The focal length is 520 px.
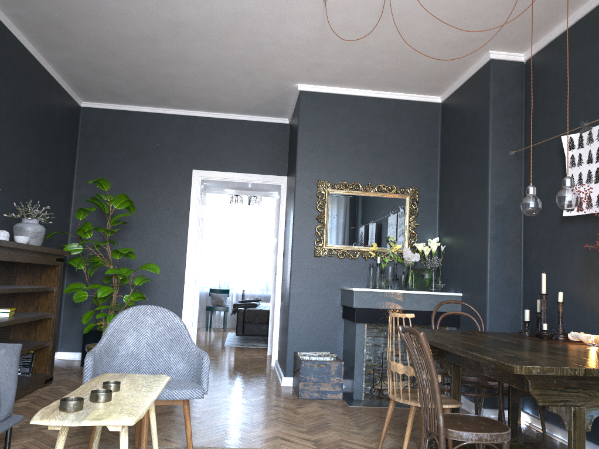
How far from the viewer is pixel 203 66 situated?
4.99 m

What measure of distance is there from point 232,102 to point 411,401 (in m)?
4.16

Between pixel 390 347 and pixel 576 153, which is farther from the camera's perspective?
pixel 576 153

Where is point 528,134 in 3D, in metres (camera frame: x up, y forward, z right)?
(0.74, 4.28, 1.88)

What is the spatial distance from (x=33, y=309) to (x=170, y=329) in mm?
2225

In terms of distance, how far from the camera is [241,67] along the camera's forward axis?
4.96 meters

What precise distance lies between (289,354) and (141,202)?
2591 millimetres

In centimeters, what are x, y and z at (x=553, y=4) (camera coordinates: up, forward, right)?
(152, 364, 177)

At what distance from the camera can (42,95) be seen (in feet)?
16.6

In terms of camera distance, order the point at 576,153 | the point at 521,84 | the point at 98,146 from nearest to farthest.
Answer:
the point at 576,153, the point at 521,84, the point at 98,146

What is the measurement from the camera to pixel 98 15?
4.11 metres

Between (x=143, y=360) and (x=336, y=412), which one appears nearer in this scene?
(x=143, y=360)

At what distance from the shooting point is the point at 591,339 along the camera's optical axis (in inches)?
111

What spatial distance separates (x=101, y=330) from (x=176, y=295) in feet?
3.07

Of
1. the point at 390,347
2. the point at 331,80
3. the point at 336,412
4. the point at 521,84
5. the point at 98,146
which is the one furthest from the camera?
the point at 98,146

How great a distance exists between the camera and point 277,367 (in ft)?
18.6

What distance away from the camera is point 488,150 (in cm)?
433

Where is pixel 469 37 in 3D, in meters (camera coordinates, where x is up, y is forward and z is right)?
(1.49, 4.16, 1.35)

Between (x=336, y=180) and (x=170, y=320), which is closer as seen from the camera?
(x=170, y=320)

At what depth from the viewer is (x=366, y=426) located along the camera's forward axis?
367cm

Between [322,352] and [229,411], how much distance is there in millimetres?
1216

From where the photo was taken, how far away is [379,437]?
3410 millimetres

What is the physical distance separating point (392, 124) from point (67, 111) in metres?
3.56
